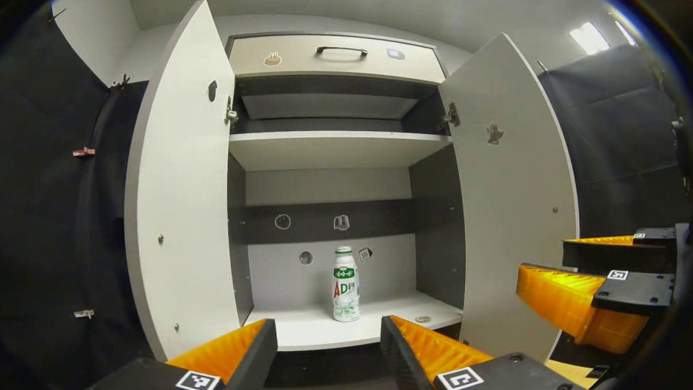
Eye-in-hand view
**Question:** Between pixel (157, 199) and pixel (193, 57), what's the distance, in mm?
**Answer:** roughly 214 millimeters

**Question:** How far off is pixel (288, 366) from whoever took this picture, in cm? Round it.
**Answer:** The depth is 53 centimeters.

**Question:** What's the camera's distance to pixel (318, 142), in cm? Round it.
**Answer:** About 51 centimeters.

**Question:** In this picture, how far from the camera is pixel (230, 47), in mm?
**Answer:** Pixel (230, 47) sits about 466 millimeters away.

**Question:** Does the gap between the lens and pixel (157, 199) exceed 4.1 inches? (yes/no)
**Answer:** yes

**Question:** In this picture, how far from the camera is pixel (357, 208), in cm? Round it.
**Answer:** About 71 centimeters from the camera.

